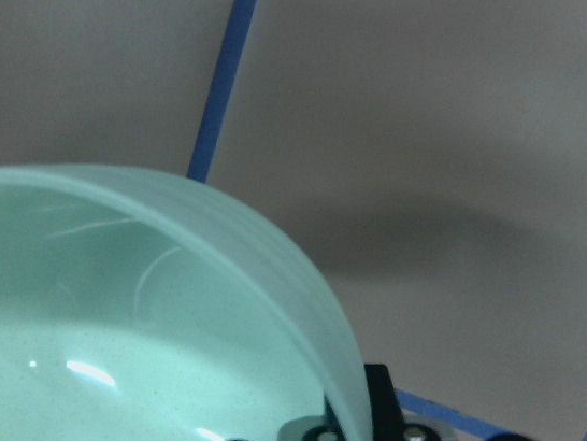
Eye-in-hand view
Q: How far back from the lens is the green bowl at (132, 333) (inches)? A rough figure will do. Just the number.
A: 7
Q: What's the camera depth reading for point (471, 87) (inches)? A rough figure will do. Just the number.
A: 9
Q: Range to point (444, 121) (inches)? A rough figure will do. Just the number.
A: 9
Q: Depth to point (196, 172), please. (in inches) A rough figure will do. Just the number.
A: 10
